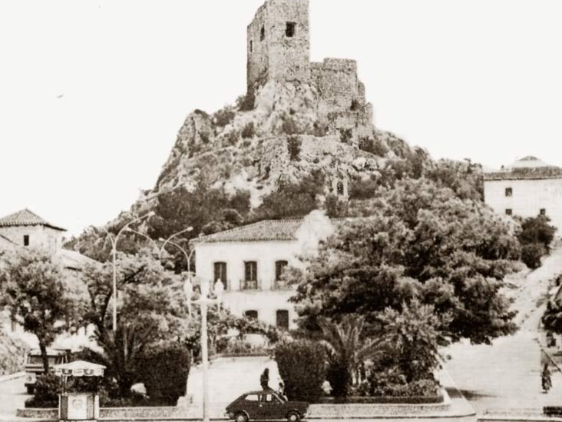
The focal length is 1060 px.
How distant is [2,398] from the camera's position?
3421cm

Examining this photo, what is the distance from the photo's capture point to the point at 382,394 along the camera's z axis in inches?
1184

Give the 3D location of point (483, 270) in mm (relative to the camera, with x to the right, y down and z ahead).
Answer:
(6559, 1942, 34331)

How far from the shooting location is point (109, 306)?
114 ft

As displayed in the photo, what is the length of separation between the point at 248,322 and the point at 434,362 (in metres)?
19.1

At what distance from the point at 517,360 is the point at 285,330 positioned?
11180 millimetres

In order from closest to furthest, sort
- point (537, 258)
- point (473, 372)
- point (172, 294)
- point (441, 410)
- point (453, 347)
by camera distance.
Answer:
point (441, 410)
point (172, 294)
point (473, 372)
point (453, 347)
point (537, 258)

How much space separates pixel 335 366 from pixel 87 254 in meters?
46.7

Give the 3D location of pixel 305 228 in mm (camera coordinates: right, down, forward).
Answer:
(1262, 922, 55304)

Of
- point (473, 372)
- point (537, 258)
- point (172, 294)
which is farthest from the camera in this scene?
point (537, 258)

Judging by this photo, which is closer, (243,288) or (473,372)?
(473,372)

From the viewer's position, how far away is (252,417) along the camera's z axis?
27.2m

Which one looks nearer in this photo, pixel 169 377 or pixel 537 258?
pixel 169 377

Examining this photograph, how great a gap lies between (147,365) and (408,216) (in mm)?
10166

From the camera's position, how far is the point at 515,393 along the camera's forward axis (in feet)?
111

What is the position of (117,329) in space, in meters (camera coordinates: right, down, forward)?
(-4.90, 3.53, 31.70)

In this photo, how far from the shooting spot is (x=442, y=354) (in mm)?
33525

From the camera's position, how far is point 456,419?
27652 millimetres

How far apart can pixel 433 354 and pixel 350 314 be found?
3023 mm

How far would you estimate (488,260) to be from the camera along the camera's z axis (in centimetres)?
3436

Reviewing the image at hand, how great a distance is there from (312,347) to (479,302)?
6.70 m

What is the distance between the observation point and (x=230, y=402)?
99.5 ft

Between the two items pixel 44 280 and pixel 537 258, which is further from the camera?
pixel 537 258
